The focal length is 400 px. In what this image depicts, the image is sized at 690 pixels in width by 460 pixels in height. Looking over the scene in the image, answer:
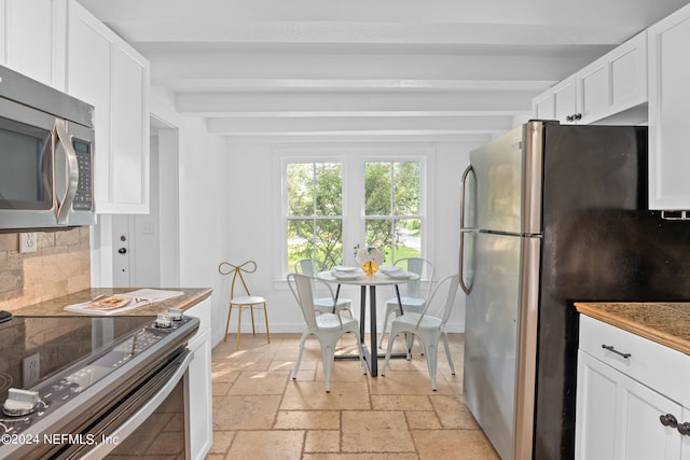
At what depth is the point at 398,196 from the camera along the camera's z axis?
476 centimetres

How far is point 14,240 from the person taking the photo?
163 centimetres

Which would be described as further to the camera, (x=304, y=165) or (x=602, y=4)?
(x=304, y=165)

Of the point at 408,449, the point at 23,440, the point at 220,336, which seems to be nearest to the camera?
the point at 23,440

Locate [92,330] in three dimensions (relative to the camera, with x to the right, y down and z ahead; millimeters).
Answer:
(-855, 339, 1336)

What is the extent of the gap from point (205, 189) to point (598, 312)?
135 inches

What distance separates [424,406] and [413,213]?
97.7 inches

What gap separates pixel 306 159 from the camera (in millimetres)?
4711

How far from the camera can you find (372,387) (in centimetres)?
312

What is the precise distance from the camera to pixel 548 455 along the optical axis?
1896mm

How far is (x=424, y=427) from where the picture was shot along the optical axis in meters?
2.53

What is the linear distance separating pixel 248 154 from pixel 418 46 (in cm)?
272

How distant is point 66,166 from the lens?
1.40 metres

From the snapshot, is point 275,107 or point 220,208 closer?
point 275,107

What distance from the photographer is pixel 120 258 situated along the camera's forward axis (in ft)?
12.7

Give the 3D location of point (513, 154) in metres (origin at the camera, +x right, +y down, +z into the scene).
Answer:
(0.84, -0.38, 1.98)

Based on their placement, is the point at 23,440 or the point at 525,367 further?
the point at 525,367

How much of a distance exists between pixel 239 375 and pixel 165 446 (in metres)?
2.07

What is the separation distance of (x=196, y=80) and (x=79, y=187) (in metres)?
1.32

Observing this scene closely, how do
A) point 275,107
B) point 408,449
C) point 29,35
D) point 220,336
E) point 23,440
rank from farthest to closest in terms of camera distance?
point 220,336, point 275,107, point 408,449, point 29,35, point 23,440

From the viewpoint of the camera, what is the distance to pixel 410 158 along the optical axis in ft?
15.5

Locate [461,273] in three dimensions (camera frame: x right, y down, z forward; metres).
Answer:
(0.77, 0.28, 2.61)

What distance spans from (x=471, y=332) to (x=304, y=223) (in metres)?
2.66
